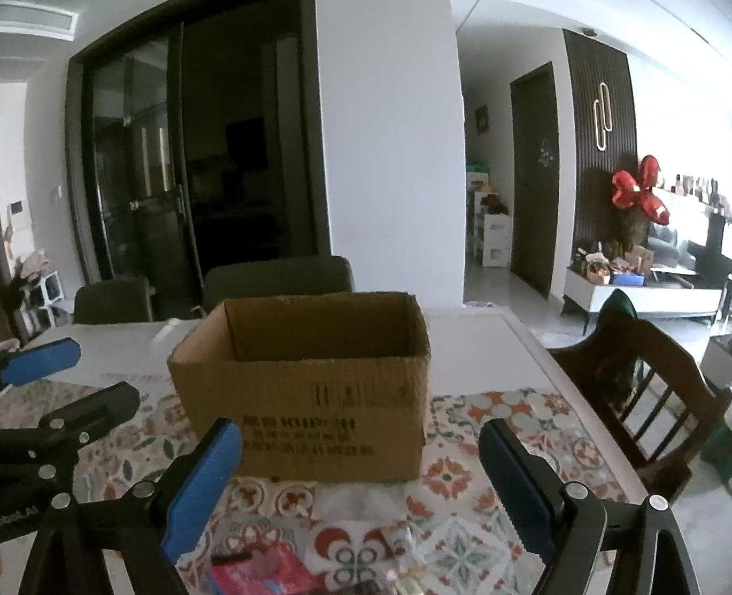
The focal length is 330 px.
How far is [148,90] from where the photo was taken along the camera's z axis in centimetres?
122.8

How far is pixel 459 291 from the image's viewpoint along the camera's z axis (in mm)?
1518

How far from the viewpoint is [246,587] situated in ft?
0.541

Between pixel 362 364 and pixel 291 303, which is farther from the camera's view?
pixel 291 303

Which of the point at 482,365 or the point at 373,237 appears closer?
the point at 482,365

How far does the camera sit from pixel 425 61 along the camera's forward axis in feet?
3.739

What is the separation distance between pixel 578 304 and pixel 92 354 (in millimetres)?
2644

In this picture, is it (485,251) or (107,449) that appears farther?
(485,251)

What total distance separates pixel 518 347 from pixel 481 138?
4.049 meters

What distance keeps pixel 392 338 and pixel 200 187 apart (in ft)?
5.037

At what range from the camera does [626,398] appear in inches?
19.94

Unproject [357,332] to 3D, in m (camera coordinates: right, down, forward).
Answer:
(-0.009, 0.041, 0.390)

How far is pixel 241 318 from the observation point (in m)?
0.389

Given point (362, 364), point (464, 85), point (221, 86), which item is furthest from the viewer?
point (464, 85)

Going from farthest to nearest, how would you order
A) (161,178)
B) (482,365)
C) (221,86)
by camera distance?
(161,178)
(221,86)
(482,365)

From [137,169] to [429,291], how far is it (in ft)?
5.573

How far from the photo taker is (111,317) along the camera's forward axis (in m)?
0.761

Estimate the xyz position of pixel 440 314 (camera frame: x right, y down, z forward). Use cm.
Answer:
(15.4, 3.5, 67.2)

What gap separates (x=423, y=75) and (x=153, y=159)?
140.0cm

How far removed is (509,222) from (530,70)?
167.1 cm

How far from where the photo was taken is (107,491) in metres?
0.253

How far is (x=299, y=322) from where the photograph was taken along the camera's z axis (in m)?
0.388

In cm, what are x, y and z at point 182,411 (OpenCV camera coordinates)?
(-27.2, 16.3, 41.1)
